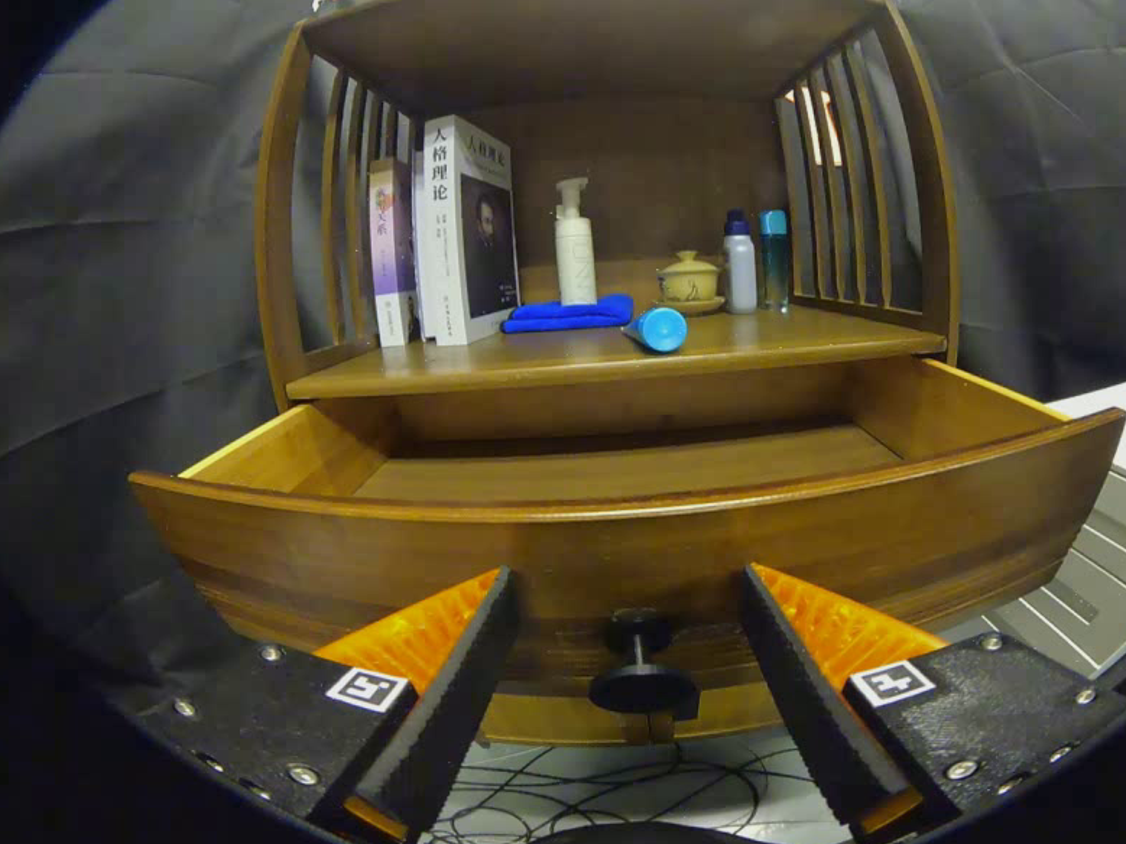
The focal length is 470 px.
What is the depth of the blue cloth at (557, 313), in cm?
50.8
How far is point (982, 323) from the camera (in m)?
0.916
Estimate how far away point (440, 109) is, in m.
0.528
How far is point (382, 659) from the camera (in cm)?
8.3
